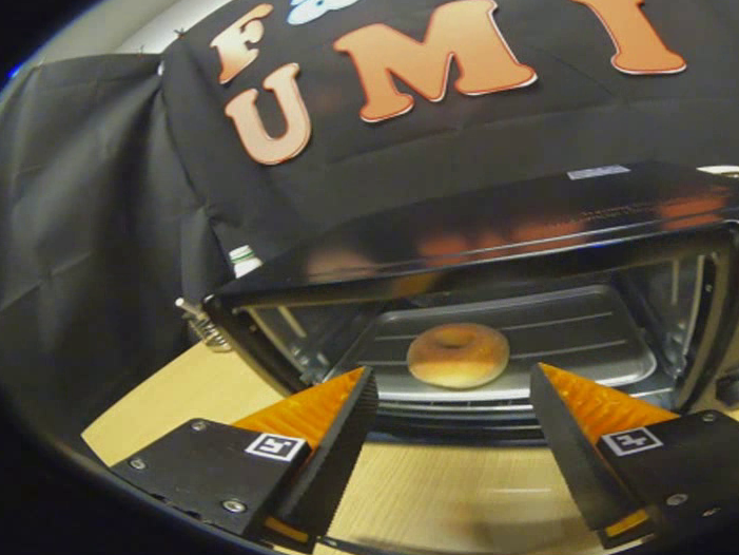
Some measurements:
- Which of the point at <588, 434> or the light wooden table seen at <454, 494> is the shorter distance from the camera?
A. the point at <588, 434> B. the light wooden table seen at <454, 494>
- A
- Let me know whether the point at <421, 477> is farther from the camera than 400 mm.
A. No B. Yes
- A
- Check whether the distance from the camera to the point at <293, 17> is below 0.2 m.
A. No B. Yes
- A
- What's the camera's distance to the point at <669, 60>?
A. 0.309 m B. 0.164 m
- A
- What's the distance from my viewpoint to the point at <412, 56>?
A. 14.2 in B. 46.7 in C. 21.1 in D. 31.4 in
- C
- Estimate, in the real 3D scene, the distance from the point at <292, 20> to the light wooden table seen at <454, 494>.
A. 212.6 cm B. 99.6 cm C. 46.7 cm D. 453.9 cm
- B
